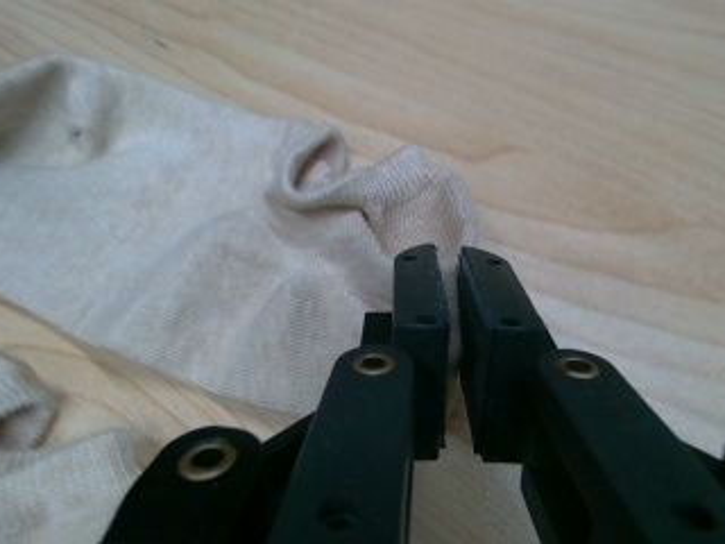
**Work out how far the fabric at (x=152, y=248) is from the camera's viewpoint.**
Looking through the camera, the fabric at (x=152, y=248) is about 12.0 centimeters away.

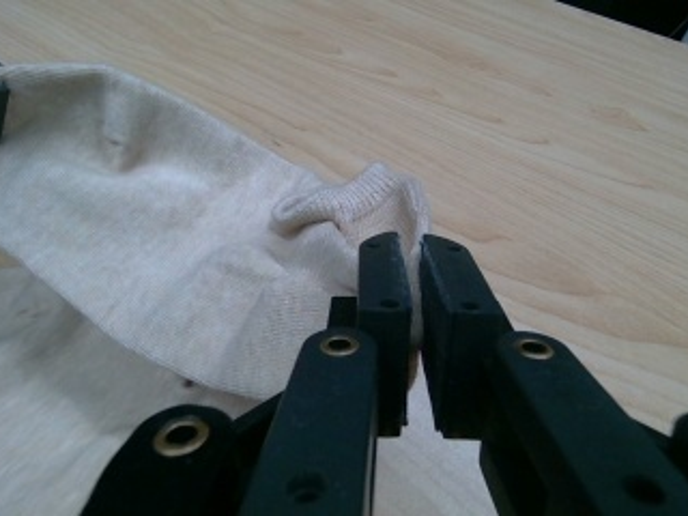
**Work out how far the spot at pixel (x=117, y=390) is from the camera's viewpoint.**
Looking through the camera, the spot at pixel (x=117, y=390) is about 16.4 centimeters away.

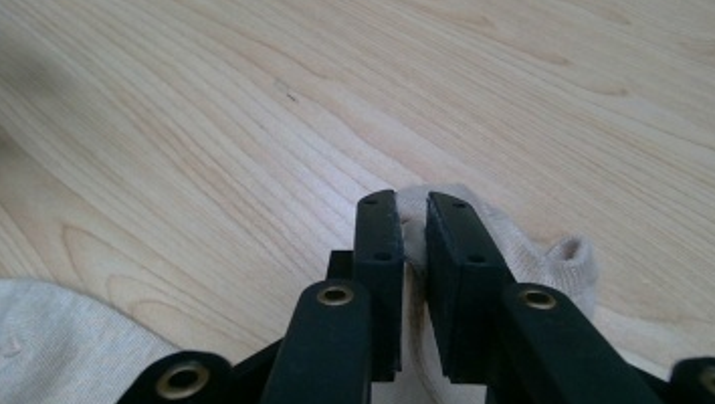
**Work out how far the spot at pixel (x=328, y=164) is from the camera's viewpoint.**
Looking through the camera, the spot at pixel (x=328, y=164) is about 18.9 centimeters away.

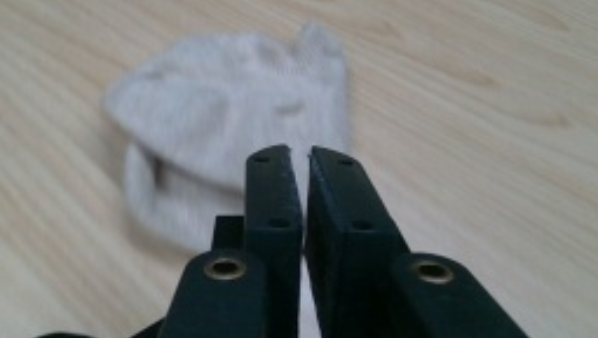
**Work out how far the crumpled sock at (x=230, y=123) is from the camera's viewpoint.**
Looking through the camera, the crumpled sock at (x=230, y=123) is about 17.5 centimeters away.

